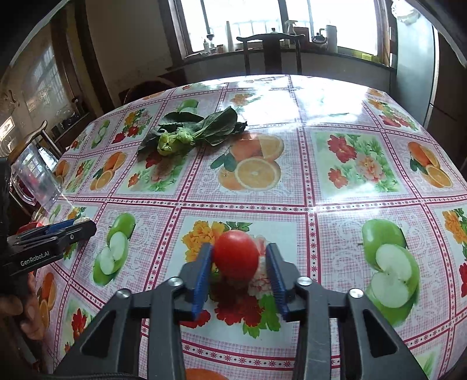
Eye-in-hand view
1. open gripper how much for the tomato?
approximately 2.9 cm
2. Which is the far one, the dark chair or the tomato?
the dark chair
